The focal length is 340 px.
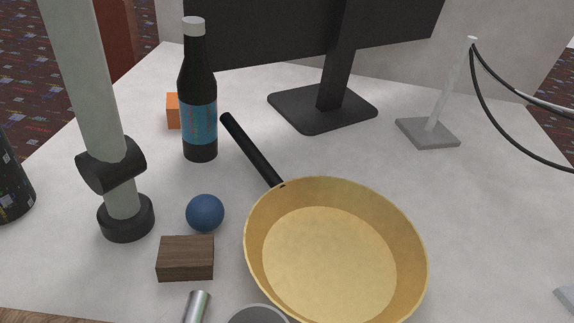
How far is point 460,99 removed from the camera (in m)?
0.890

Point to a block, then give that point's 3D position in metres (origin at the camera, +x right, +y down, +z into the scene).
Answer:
[185, 258], at (-0.121, 0.116, 0.402)

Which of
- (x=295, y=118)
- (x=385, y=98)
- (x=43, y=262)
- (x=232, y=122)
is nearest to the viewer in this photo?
(x=43, y=262)

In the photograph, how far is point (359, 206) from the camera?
52.3 centimetres

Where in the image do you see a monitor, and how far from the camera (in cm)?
[311, 36], 62.5 cm

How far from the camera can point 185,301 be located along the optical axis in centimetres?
39.6

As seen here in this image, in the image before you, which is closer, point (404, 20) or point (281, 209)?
point (281, 209)

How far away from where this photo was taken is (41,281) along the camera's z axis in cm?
39.3

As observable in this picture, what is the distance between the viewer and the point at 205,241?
424 millimetres

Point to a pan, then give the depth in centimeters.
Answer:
(330, 247), 47.5 centimeters

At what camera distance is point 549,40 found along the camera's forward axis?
80.6 cm

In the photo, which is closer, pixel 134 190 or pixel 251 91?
pixel 134 190

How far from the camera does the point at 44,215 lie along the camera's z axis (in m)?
0.463

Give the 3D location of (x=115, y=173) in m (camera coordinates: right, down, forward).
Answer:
(-0.191, 0.014, 0.375)

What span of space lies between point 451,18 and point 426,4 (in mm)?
102

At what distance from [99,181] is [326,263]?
0.295 meters

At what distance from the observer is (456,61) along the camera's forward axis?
2.055 feet

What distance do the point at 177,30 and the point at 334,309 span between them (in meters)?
0.820

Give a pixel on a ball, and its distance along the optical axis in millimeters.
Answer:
(204, 213), 440 millimeters

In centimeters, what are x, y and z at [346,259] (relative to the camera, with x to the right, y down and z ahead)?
(8.2, 13.5, 46.3)

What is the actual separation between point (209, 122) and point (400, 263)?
352 mm
